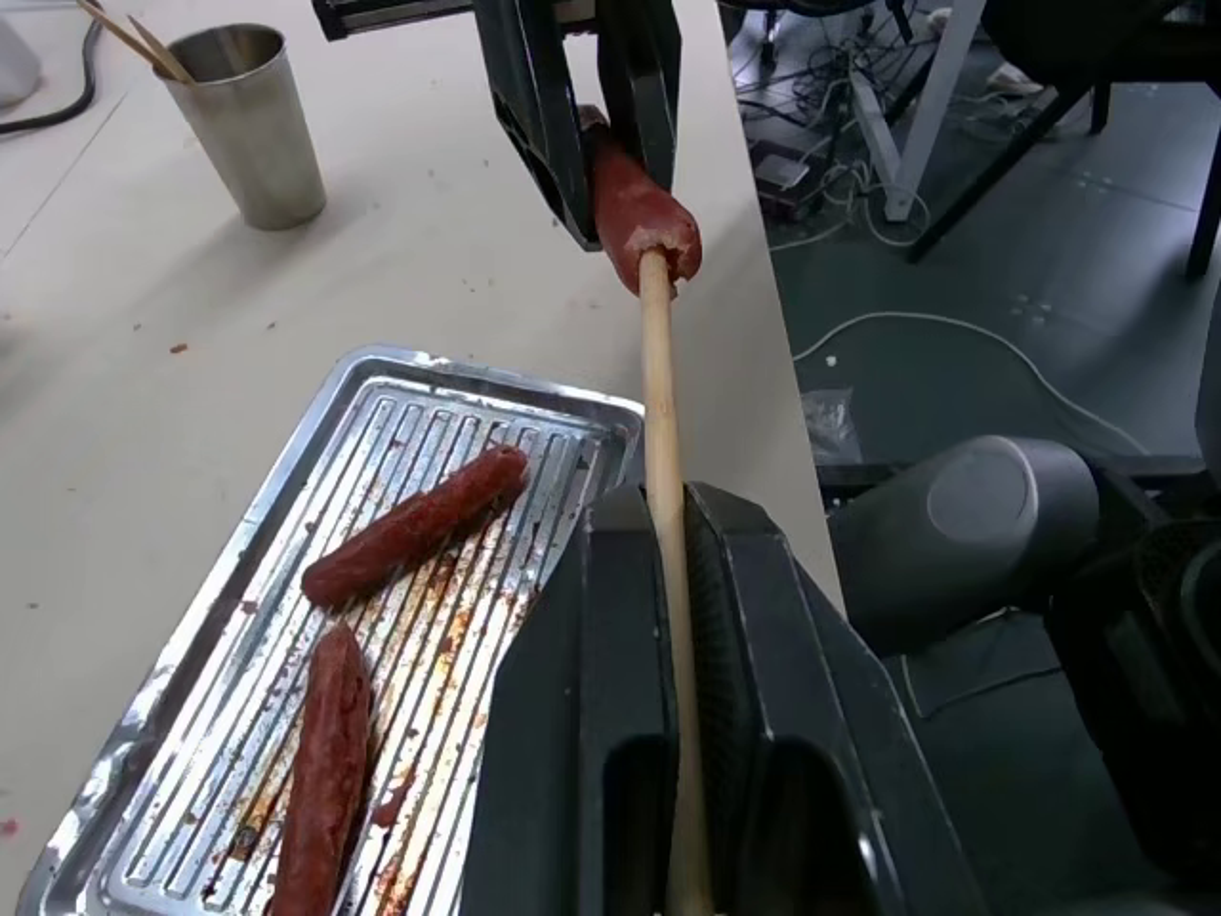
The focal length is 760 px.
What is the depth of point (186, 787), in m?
0.23
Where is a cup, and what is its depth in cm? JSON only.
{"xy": [250, 119], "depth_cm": 35.7}
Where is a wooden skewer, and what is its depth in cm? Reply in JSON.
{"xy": [662, 409], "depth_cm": 10.4}
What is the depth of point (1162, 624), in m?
0.31
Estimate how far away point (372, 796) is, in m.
0.22
